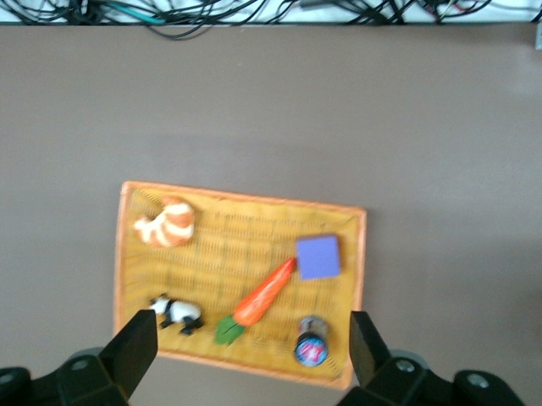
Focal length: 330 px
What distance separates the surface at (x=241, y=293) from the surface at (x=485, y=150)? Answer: 47.7 centimeters
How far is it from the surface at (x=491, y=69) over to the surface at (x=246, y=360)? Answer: 62.2 centimeters
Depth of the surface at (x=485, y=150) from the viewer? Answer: 53.5 centimeters
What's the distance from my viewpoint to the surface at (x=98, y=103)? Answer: 60.4 centimeters
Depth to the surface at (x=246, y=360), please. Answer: 53.7 centimeters
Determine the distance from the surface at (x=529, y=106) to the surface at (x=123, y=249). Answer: 70.7 centimeters
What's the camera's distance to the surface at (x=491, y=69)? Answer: 53.0 centimeters
